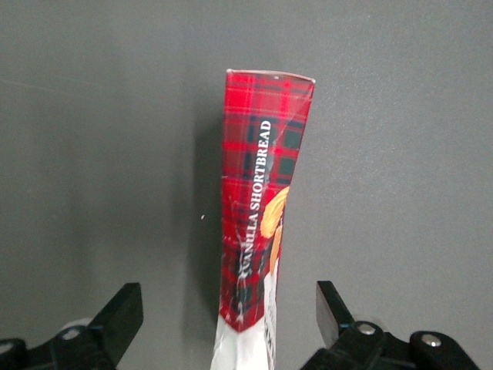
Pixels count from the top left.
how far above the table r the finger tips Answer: 3.5 in
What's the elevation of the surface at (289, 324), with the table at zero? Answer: 0.0 in
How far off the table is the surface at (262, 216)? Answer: 4.2 in
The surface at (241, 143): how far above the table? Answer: 4.3 in
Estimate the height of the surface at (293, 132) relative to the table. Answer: 4.2 in
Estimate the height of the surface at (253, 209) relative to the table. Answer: 4.3 in
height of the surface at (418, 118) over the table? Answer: 0.0 in
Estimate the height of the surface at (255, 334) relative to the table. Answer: 4.3 in
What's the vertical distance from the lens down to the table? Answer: 9.6 in
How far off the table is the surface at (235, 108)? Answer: 4.3 in
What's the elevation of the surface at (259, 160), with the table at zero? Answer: 4.3 in
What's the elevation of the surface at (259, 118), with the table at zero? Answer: 4.4 in
